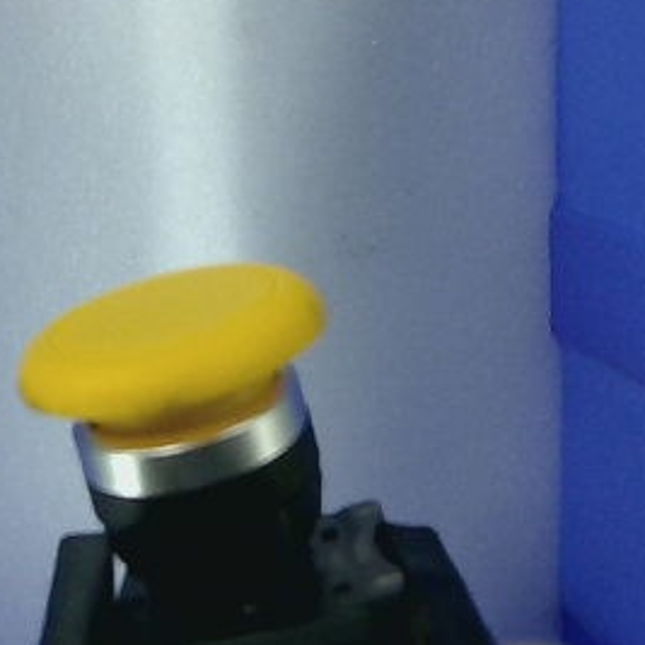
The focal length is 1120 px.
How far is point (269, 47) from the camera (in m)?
0.271
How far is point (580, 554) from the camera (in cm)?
28.0
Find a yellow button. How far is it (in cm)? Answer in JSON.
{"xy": [167, 358], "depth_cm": 13.8}
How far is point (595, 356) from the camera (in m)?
0.264
